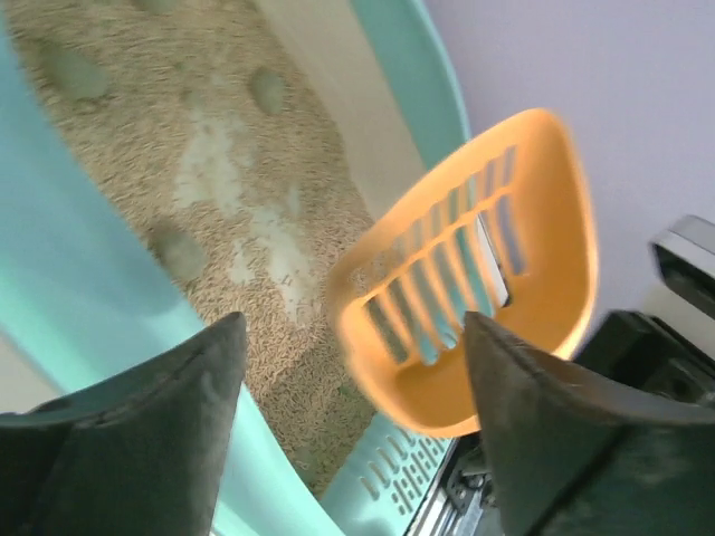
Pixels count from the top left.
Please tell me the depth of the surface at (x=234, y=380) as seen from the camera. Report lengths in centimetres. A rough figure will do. Approximately 13 centimetres.
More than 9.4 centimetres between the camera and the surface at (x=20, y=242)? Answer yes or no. yes
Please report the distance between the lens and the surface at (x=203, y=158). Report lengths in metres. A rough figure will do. It's about 0.34 metres away.
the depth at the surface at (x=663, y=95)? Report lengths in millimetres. Roughly 540 millimetres.
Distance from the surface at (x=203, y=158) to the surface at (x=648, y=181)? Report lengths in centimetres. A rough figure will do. ~59 centimetres
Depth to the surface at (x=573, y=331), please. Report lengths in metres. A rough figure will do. 0.18 metres or so.
